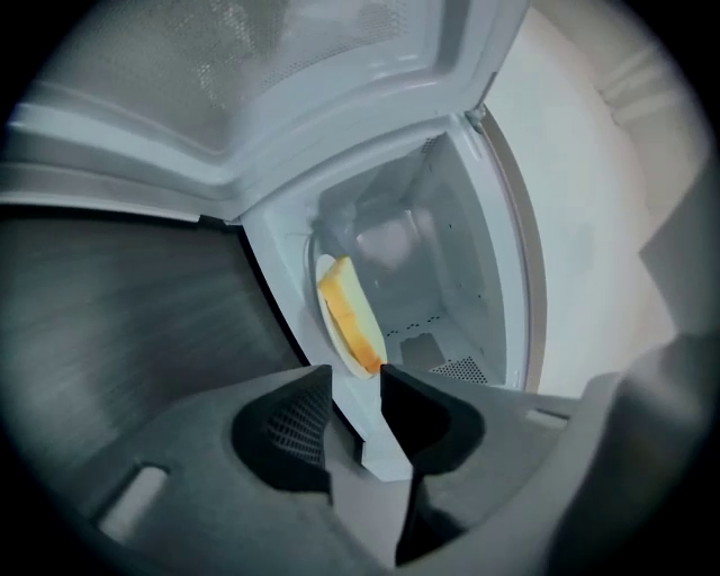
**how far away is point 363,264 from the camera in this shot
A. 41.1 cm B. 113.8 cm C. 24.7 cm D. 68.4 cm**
A

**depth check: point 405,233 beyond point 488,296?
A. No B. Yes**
B

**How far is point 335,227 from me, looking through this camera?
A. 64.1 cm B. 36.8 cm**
B

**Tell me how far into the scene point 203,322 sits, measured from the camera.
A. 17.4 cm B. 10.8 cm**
B

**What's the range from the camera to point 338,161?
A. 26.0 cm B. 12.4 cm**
B

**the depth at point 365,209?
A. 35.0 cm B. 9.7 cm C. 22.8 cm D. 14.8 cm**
A

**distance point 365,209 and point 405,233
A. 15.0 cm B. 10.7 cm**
B

